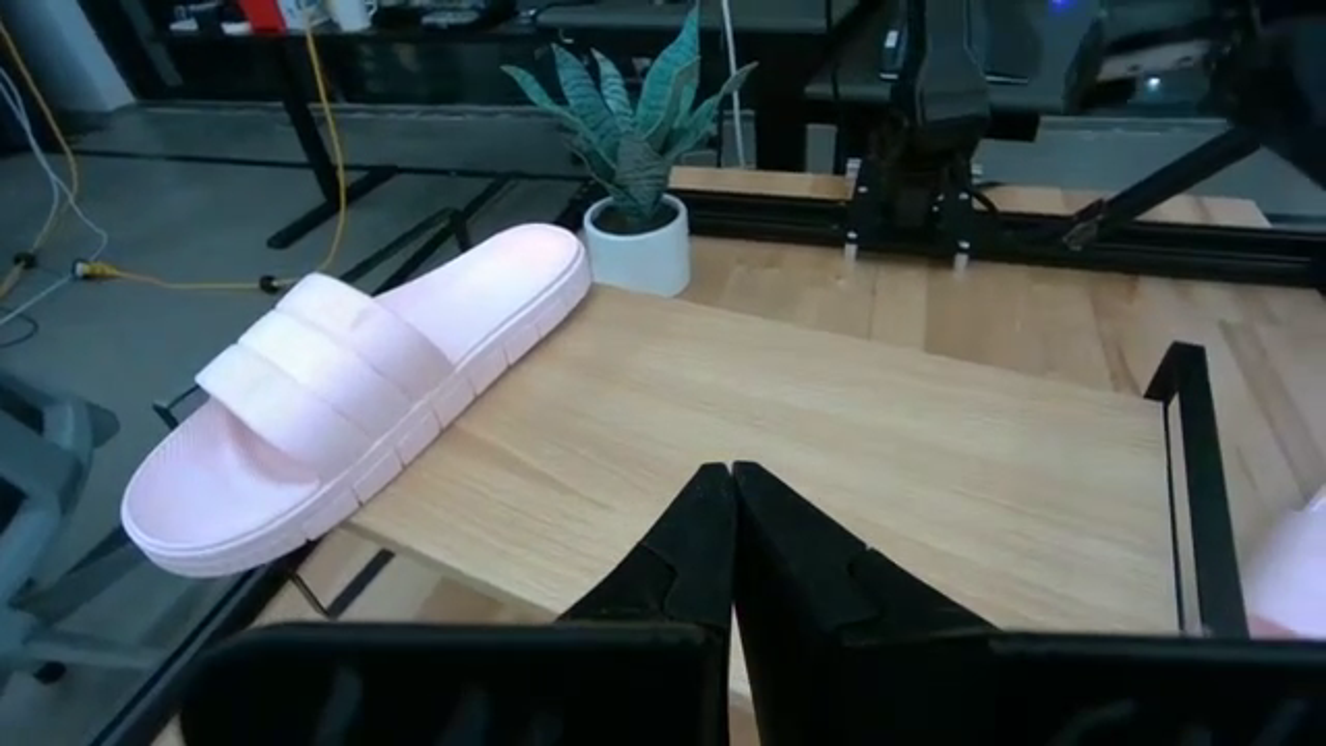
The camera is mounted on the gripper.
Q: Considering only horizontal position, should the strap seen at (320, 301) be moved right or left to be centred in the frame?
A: right
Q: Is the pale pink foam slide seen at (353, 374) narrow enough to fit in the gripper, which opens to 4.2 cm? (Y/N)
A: N
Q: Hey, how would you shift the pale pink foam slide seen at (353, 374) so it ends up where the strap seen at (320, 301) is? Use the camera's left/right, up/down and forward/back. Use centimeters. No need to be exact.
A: left 2; up 3; forward 1
